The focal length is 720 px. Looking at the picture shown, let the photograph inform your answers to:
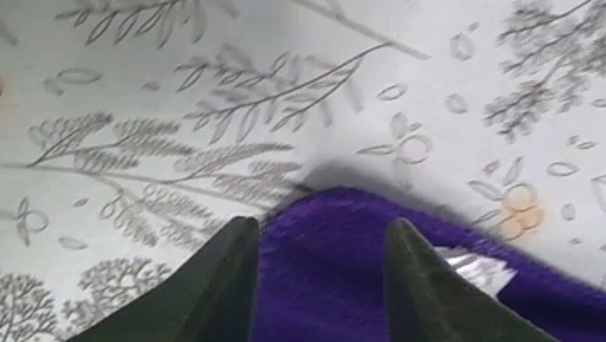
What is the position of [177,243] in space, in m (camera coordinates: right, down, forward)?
(-0.032, 0.019, 0.190)

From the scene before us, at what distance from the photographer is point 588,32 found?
18.2 cm

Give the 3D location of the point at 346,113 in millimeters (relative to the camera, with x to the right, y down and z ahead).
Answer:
(11, -15, 181)

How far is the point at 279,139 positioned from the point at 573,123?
0.265ft

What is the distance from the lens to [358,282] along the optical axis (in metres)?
0.198

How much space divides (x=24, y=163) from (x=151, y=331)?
0.099 m

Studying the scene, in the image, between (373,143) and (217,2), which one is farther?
(373,143)

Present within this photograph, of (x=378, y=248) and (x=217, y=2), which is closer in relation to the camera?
(x=217, y=2)

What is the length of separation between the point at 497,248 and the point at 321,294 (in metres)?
0.053

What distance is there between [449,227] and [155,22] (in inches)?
3.81

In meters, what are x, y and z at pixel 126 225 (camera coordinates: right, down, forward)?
(-0.044, 0.014, 0.185)

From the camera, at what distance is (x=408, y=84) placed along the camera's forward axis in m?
0.180

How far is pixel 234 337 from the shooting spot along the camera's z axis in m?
0.112

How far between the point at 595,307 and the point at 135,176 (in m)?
0.146

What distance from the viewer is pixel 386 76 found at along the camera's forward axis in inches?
7.02

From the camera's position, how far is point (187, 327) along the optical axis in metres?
0.089

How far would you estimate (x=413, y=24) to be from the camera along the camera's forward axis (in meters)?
0.173

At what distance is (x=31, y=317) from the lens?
19.2cm

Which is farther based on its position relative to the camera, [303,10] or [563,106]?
[563,106]

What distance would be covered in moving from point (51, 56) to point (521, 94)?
11.6cm

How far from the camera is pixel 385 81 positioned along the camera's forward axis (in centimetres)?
17.9
